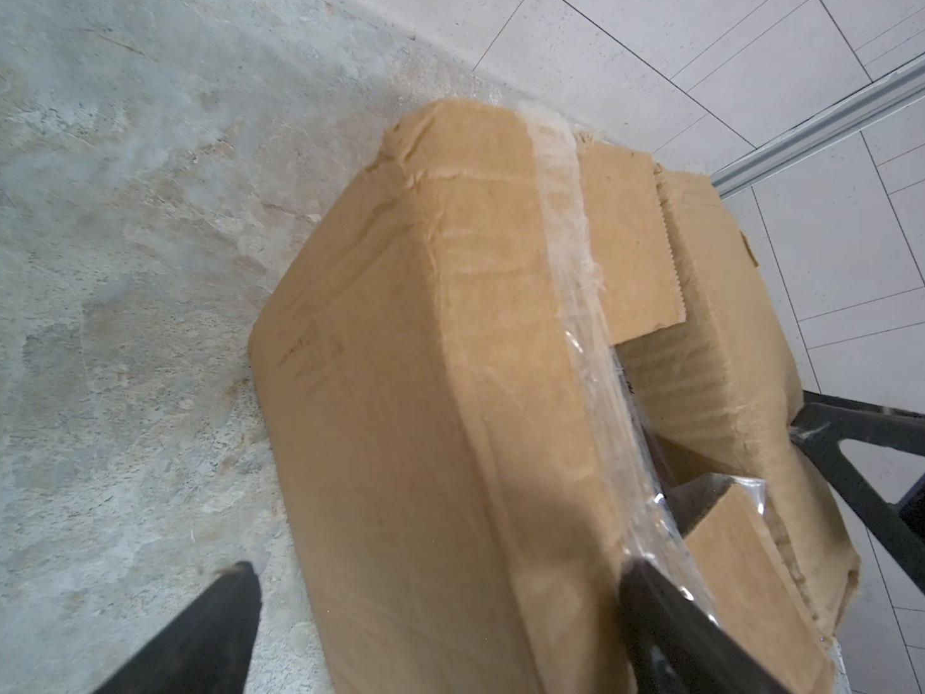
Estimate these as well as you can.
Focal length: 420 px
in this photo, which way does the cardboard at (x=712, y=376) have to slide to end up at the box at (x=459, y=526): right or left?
left
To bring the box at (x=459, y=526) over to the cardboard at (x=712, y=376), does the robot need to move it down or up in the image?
up
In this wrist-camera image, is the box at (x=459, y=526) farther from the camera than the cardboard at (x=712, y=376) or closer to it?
closer
